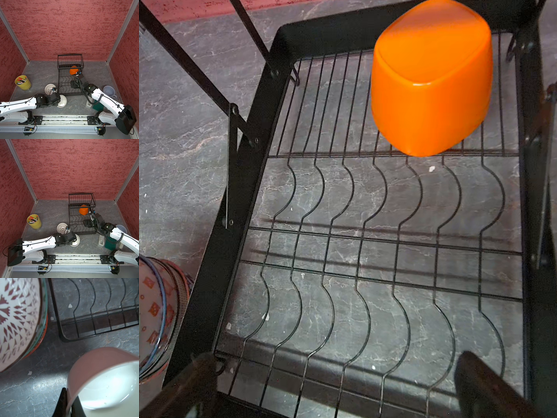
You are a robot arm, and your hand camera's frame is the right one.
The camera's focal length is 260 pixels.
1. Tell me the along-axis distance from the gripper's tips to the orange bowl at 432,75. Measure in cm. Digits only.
17.4
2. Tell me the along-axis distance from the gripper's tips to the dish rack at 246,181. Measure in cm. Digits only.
22.6
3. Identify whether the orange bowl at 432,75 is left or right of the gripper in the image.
right
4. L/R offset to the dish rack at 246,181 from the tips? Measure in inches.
left: 3.7
